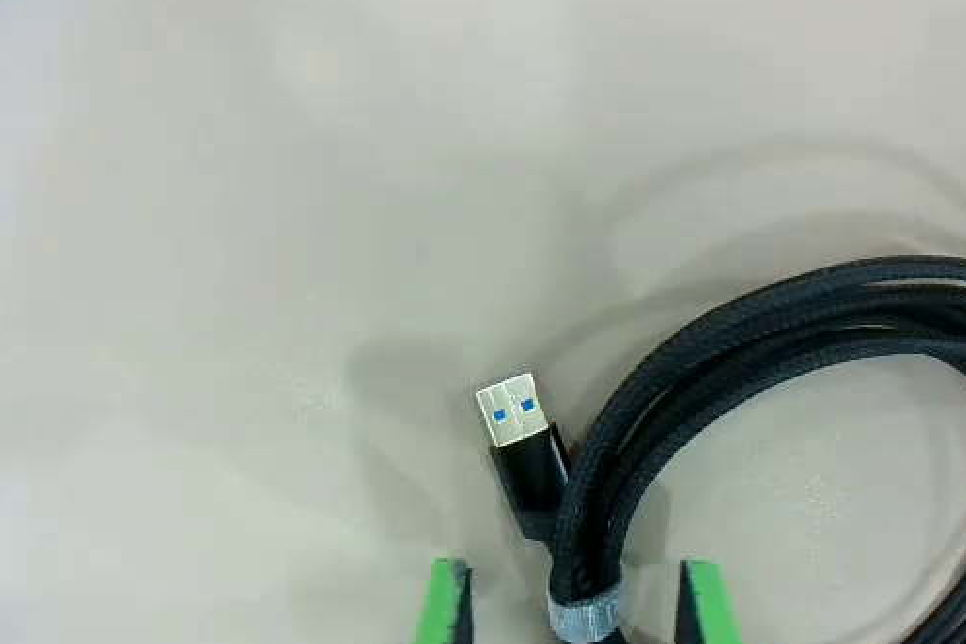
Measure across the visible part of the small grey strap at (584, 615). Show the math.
Physical size ≈ 1.5 cm
Endpoints: (551, 621), (620, 610)
Size in the image = √((620 - 551)² + (621 - 610)²) = 70 px
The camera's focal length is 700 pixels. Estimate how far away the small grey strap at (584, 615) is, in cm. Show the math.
Distance = focal length · physical size / size in the image = 700 · 1.5 / 70 = 15.0 cm
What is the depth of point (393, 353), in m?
0.139
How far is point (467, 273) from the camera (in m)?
0.133
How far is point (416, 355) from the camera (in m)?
0.139
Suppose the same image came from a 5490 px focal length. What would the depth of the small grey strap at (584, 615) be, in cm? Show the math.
Distance = focal length · physical size / size in the image = 5490 · 1.5 / 70 = 117.6 cm
